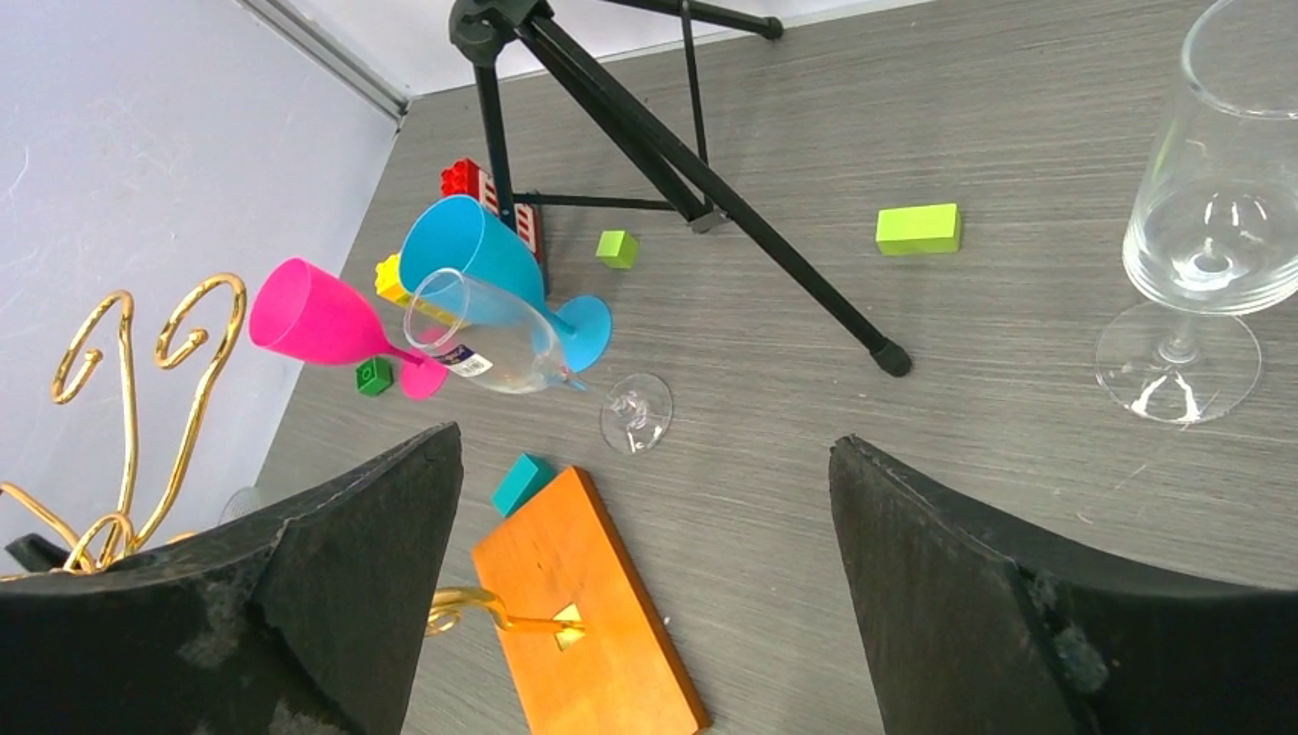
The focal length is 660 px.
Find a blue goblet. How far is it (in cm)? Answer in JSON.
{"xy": [456, 238], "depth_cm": 50.7}
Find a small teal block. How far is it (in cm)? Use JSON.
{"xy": [533, 473], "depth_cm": 54.0}
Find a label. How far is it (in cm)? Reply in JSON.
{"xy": [466, 363], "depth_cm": 37.1}
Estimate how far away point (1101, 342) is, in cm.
38.3
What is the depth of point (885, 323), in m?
0.455
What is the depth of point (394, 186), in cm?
85.0
